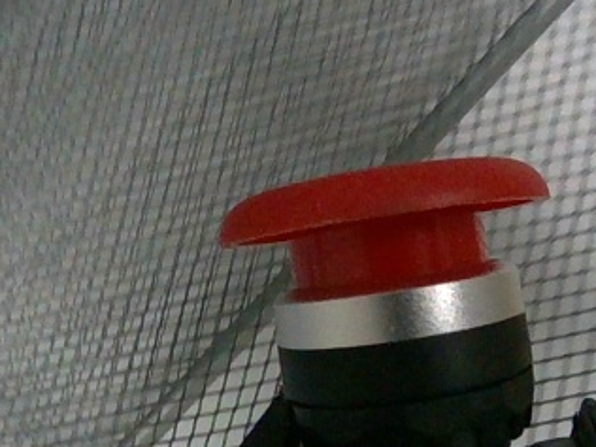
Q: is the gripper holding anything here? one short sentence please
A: i can't tell, since no gripper fingers are clearly visible in the photo.
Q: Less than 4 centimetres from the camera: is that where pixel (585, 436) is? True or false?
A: false
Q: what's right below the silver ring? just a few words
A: a black cylindrical base
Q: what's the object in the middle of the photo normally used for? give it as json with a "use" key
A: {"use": "pressing to stop a machine quickly in an emergency"}
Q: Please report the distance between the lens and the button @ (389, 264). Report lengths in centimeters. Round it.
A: 8 centimetres
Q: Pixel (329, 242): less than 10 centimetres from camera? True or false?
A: true
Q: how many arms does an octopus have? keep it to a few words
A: eight arms
